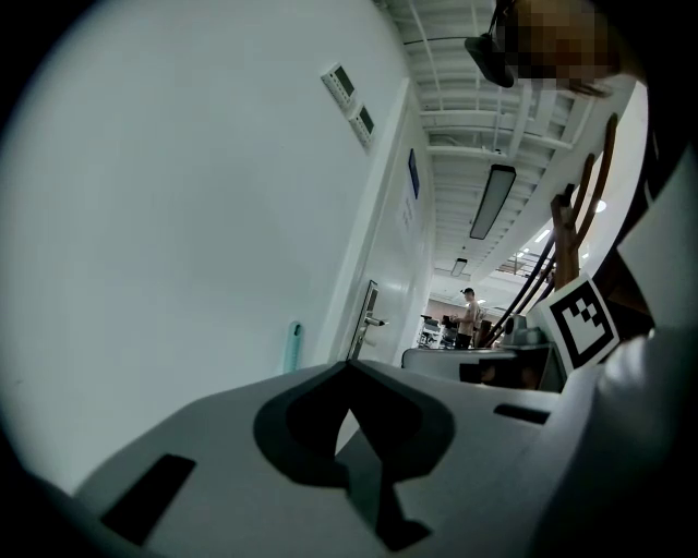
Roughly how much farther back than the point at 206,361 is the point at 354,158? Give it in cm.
17.2 cm.
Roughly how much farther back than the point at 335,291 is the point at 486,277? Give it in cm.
349.5 cm.
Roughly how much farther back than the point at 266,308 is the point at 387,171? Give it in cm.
19.6 cm.
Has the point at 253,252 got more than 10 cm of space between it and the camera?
Yes.
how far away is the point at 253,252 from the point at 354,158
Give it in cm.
31.1 cm.
